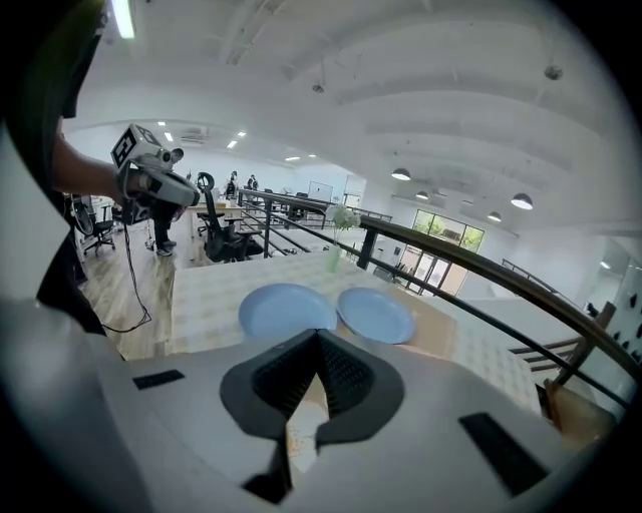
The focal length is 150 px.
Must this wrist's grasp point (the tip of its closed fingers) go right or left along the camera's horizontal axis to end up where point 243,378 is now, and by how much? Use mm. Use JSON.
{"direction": "left", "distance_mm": 26}

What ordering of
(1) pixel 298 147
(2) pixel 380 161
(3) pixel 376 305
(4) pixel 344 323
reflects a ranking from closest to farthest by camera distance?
(4) pixel 344 323
(3) pixel 376 305
(1) pixel 298 147
(2) pixel 380 161

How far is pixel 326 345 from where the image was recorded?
94 millimetres

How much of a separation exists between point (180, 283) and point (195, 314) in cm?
16.8

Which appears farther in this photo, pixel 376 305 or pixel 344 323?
pixel 376 305

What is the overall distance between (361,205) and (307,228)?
4471mm

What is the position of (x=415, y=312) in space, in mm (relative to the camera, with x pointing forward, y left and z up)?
(505, -367, -216)

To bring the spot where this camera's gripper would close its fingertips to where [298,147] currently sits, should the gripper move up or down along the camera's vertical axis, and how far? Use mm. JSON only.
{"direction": "up", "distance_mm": 2649}

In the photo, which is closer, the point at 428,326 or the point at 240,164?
the point at 428,326

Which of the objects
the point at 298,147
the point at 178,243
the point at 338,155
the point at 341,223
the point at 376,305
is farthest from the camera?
the point at 338,155

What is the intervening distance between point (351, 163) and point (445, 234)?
13.188ft

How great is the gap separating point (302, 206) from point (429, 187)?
5.506 m

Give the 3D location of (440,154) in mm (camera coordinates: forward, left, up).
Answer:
(2862, -3131, 2618)

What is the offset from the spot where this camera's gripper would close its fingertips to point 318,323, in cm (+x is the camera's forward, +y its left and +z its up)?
(27.2, -0.4, -12.4)

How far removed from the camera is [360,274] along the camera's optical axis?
0.729m

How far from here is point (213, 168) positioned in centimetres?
368.2

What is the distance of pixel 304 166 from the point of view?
16.279 ft

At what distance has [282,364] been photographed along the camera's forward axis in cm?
7.1

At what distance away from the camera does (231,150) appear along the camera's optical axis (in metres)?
3.811

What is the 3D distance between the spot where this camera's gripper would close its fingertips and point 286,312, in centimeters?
31.9

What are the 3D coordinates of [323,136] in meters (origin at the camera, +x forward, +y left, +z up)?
(3.151, -0.093, 2.918)

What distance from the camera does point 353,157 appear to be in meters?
3.971

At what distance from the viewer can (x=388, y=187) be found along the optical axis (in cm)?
533.5

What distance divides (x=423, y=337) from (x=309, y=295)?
0.386 meters

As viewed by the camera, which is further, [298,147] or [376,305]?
[298,147]

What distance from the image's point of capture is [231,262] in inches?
55.64

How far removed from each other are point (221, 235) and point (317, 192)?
436.3 centimetres
